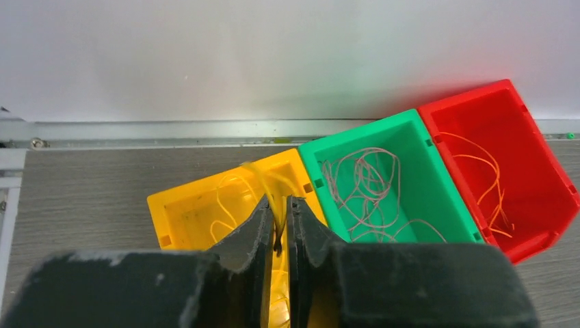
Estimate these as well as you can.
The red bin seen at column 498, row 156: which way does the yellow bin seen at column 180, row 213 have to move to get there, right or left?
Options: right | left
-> right
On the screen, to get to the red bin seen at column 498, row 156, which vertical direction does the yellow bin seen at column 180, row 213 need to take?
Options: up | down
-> up
